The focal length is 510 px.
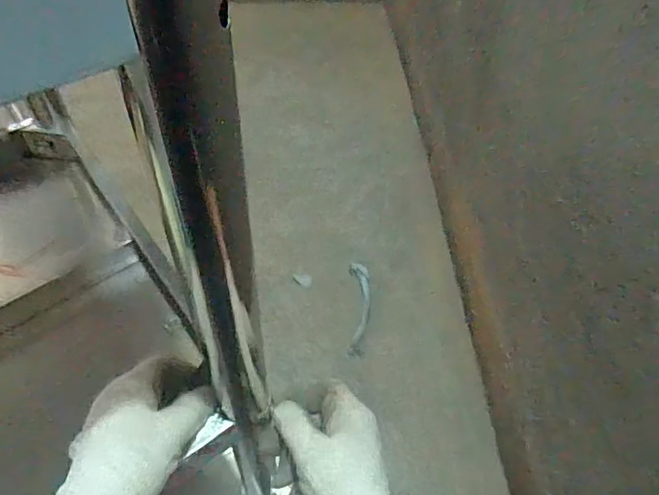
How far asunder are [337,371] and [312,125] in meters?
0.58

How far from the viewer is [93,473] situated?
28.7cm

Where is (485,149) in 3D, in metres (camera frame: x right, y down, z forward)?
(0.233, -0.147, 0.771)

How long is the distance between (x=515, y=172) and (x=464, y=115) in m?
0.23

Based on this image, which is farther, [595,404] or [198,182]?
[595,404]

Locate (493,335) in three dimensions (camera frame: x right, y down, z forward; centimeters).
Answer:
(24.1, 12.9, 77.1)

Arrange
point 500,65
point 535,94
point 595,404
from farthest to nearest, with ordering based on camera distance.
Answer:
point 500,65, point 535,94, point 595,404

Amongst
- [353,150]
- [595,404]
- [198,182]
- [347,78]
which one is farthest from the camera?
[347,78]

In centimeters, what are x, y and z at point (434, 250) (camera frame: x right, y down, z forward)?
(19.2, 0.5, 95.4)

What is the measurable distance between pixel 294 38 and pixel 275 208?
642 millimetres

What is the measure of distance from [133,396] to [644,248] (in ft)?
1.37

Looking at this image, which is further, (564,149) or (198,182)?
(564,149)

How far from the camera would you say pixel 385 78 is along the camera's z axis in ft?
4.14

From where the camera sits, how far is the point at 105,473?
0.28m

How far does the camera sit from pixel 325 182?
1.04 m

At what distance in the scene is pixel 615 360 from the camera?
489mm

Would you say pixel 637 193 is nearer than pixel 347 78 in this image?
Yes

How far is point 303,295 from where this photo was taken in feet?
2.86

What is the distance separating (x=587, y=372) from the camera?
21.02 inches

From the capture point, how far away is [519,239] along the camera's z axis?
0.66 metres

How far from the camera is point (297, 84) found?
1263mm

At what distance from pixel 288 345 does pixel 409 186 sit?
417mm

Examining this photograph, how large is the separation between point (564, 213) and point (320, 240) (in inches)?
18.53
